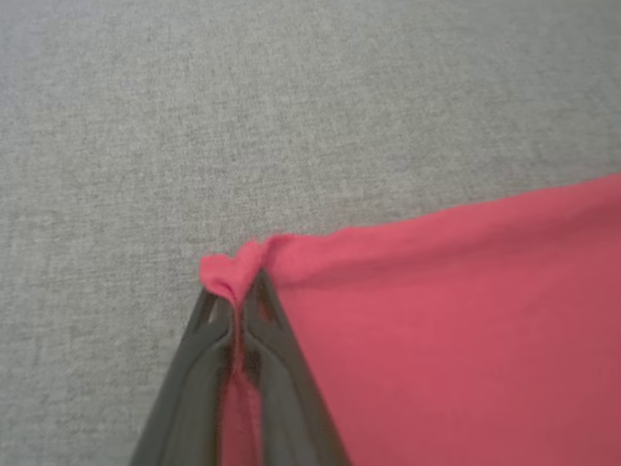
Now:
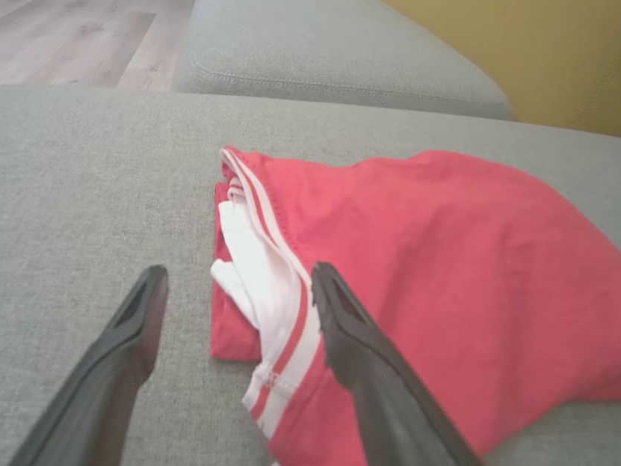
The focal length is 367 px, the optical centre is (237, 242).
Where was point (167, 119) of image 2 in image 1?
[257, 80]
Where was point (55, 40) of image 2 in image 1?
out of view
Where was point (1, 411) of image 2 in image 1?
out of view
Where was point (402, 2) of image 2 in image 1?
out of view
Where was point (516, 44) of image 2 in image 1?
out of view
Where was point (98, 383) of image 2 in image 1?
on the gripper
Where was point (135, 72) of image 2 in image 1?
out of view
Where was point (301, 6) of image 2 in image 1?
out of view
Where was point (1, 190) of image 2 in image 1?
out of view
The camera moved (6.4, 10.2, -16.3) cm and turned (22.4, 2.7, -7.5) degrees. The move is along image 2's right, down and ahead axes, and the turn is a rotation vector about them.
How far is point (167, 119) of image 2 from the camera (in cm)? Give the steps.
Same point in image 1: (257, 80)
Lens distortion: small
Without the rotation = (257, 80) rotated by (-22.4, -2.7, 7.5) degrees = (249, 235)
Parallax in y = 235 − 119 = 116 px
Pixels from centre = 235 − 242 = -7 px
Depth = (focal length × move down − pixels from centre × move ahead) / parallax = (367 × 10.2 − (-7) × (-16.3)) / 116 = (3743.4 − 114.1) / 116 = 3629.3 / 116 = 31.3 cm
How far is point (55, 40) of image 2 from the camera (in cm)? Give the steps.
Same point in image 1: out of view, so can't triangulate
Depth ≈ 155.8 cm
